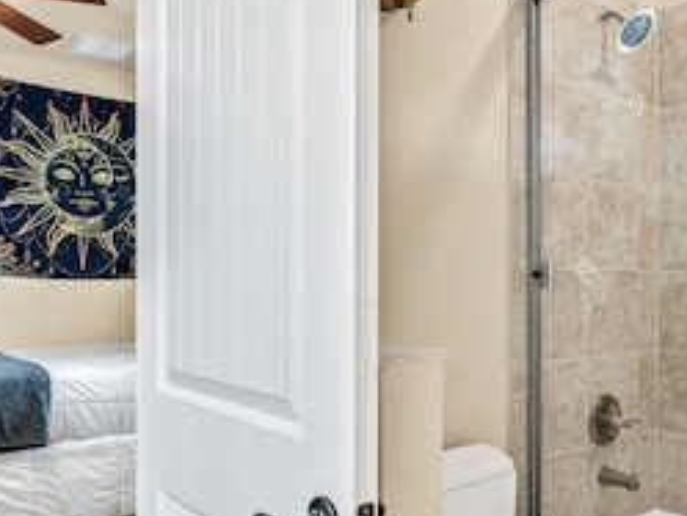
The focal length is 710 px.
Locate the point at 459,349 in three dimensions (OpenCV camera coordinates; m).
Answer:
(0.34, 0.26, 1.96)

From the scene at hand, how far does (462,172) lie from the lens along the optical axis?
6.53ft

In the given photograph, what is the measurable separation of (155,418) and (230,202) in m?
0.50

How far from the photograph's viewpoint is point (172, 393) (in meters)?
1.28

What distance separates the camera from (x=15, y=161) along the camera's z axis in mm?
3567

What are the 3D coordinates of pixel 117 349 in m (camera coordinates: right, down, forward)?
(-1.16, 0.49, 3.87)

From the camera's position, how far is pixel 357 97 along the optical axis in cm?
83

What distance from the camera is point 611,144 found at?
2.17m

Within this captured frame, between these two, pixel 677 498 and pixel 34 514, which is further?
pixel 34 514

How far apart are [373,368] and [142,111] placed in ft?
2.66

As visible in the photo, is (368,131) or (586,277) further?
(586,277)

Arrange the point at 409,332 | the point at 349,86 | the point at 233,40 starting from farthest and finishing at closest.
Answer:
the point at 409,332 > the point at 233,40 > the point at 349,86

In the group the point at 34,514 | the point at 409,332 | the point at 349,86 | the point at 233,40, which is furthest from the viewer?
the point at 34,514

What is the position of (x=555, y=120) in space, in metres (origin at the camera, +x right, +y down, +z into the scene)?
(0.67, -0.42, 2.13)

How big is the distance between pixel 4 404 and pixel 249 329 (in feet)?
7.97

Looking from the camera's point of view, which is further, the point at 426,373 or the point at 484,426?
the point at 484,426

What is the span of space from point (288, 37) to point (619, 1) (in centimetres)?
157

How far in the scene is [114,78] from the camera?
3.95 metres

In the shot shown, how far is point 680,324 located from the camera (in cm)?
216

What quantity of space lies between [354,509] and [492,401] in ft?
4.21

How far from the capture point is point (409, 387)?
1.08 metres

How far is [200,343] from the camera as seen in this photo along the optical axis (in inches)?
46.6

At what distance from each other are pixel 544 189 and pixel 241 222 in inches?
52.1
